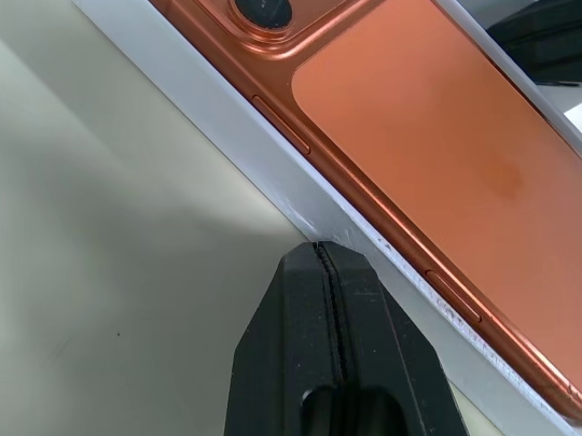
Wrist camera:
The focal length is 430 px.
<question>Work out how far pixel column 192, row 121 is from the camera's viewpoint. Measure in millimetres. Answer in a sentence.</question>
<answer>From the viewpoint of this photo, pixel column 192, row 121 is 103 millimetres away.</answer>
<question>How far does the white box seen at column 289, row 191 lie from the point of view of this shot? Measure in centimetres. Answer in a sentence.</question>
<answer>Looking through the camera, the white box seen at column 289, row 191 is about 9.4 centimetres away.</answer>
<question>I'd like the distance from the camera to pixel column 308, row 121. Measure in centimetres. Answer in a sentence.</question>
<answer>Measured from the camera, pixel column 308, row 121 is 9.0 centimetres away.</answer>
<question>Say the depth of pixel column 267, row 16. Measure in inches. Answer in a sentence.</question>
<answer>From where the picture was taken, pixel column 267, row 16 is about 3.5 inches away.</answer>
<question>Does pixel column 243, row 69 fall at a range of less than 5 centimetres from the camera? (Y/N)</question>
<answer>N</answer>
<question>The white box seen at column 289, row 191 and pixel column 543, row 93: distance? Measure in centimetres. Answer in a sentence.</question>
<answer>In the real scene, the white box seen at column 289, row 191 and pixel column 543, row 93 are separated by 9.5 centimetres, point to point.</answer>
